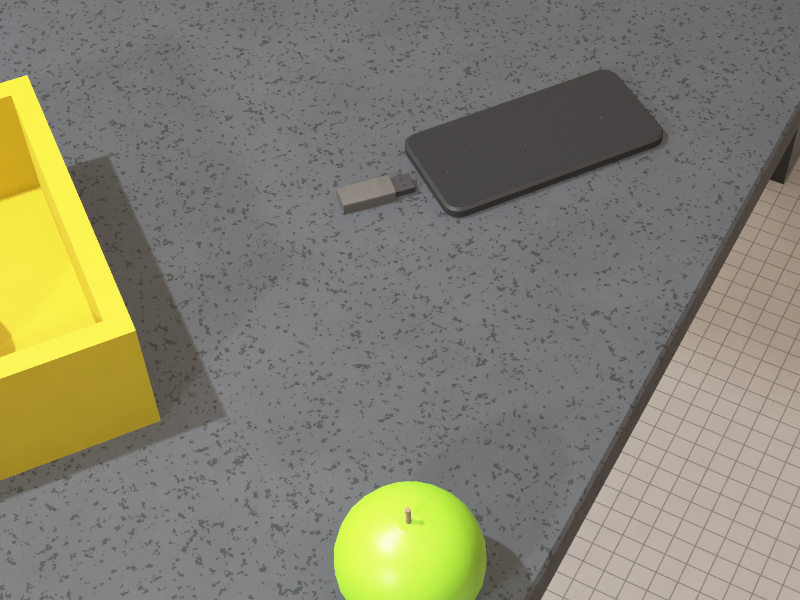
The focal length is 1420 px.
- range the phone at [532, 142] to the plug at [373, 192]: 101 millimetres
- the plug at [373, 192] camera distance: 817 millimetres
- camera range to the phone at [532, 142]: 840 millimetres
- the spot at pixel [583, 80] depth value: 873 millimetres
